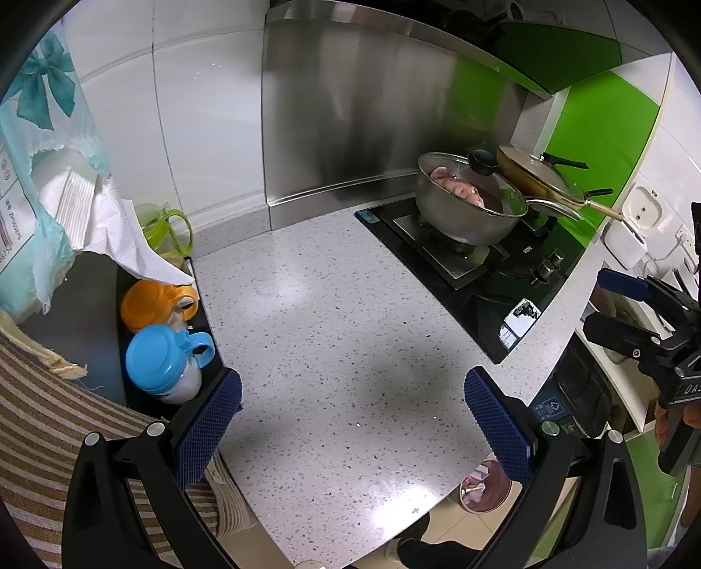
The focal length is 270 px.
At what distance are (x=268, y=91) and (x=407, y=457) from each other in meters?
0.551

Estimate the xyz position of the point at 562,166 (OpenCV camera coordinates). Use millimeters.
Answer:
(802, -498, 705)

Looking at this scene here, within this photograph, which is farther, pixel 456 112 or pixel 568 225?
pixel 568 225

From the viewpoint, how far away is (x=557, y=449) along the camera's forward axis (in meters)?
0.052

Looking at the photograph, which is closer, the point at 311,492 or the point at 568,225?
the point at 311,492

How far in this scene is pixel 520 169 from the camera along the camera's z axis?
55.3 centimetres

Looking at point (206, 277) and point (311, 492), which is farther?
point (206, 277)

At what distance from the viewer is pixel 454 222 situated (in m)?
0.417

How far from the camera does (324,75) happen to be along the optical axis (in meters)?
0.327

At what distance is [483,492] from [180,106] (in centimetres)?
135.6

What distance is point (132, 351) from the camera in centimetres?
23.3

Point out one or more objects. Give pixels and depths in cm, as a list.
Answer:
- pink trash bin (484, 490): 74.6 cm

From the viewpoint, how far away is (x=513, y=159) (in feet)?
1.852

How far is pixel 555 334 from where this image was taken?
17.40 inches

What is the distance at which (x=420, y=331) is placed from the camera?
41.4cm

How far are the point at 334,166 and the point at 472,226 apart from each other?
0.952 feet

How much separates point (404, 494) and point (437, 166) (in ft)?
1.924

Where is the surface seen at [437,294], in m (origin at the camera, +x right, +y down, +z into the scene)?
(0.148, -0.004, 0.458)
